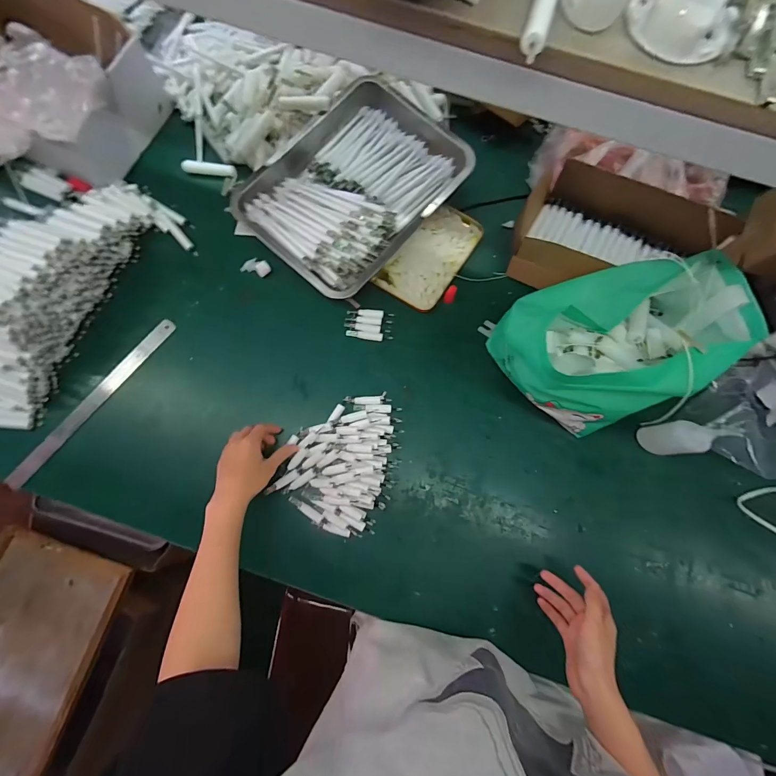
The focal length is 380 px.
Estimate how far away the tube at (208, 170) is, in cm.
68.3
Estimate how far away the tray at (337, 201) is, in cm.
64.7
